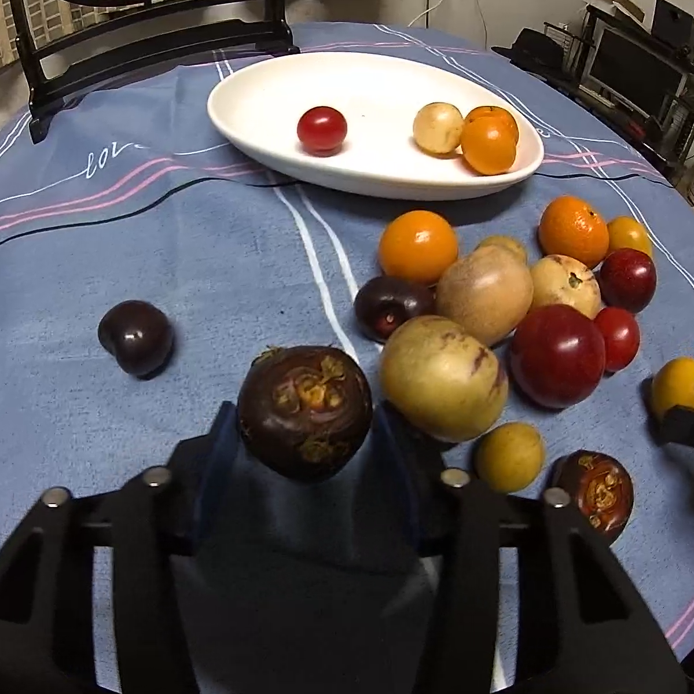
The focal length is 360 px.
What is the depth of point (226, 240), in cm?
17.3
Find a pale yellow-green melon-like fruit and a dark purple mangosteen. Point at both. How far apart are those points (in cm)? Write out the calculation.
Pale yellow-green melon-like fruit: pixel (440, 377), depth: about 9.1 cm
Dark purple mangosteen: pixel (304, 412), depth: about 10.1 cm
Difference across the image: about 3.9 cm
Depth difference = 10.1 - 9.1 = 1.0 cm
Total distance = sqrt(difference across the image^2 + depth difference^2) = sqrt(3.9^2 + 1.0^2) = 4.0 cm
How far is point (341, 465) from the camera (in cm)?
10.4
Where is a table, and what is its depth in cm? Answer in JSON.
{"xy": [43, 276], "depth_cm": 16.1}
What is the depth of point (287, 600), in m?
0.085
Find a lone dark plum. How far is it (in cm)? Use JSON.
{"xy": [136, 337], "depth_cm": 12.2}
